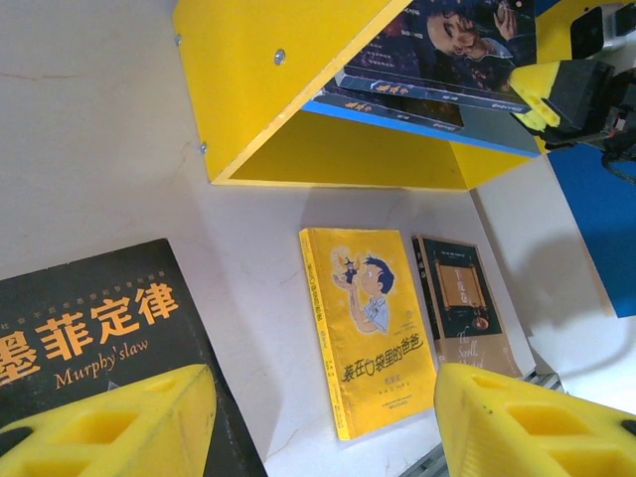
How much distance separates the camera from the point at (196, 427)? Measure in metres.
0.082 metres
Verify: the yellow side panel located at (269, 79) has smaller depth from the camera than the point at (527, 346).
yep
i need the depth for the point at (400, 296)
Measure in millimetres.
462 millimetres
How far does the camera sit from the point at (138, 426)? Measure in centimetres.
6.4 centimetres
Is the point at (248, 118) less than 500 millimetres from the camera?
yep
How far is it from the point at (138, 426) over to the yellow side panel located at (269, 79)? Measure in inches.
10.9 inches
